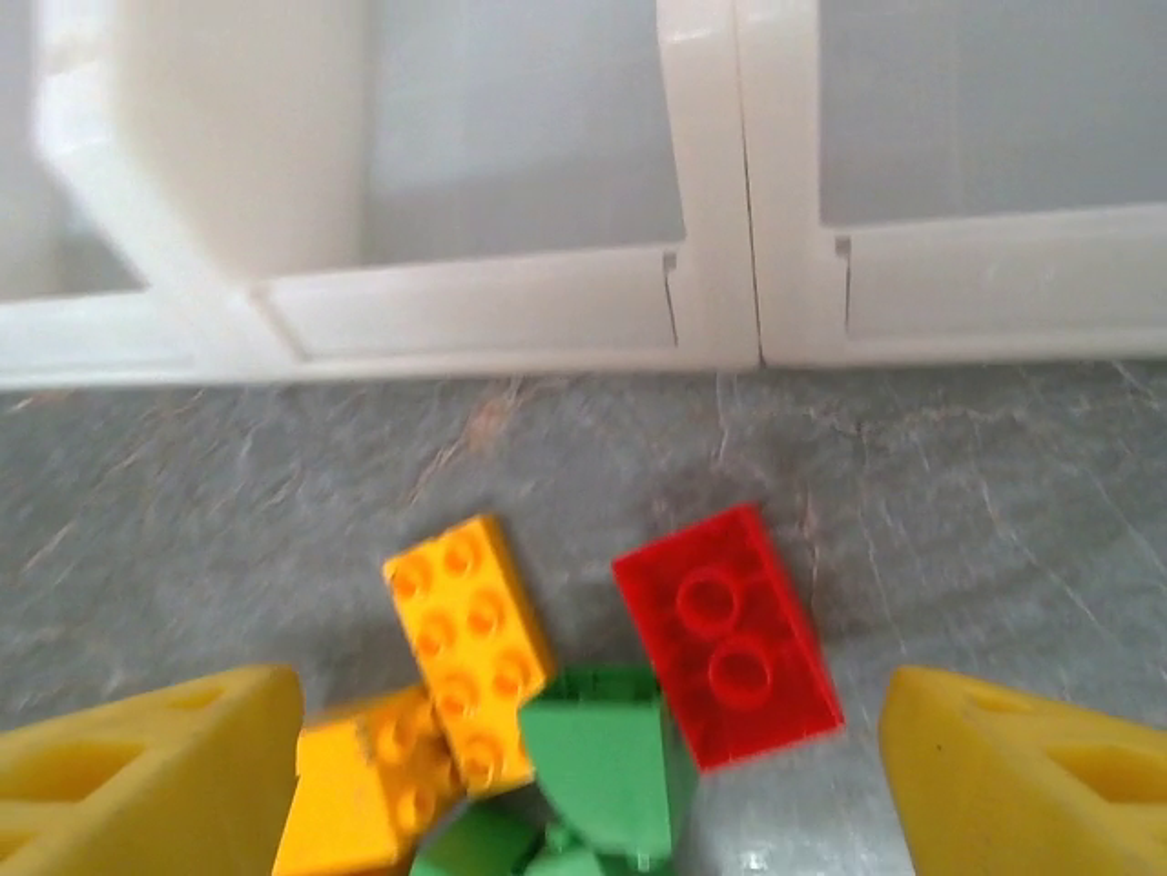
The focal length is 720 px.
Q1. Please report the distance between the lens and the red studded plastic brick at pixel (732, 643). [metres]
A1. The depth is 0.147 metres.

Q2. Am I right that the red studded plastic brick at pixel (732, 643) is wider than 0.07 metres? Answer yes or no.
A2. No

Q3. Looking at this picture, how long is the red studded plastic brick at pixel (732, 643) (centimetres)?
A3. My estimate is 4.7 centimetres.

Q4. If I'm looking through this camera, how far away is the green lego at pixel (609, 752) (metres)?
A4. The green lego at pixel (609, 752) sits about 0.145 metres away.

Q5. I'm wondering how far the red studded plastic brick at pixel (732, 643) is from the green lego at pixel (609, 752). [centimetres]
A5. They're about 3.4 centimetres apart.

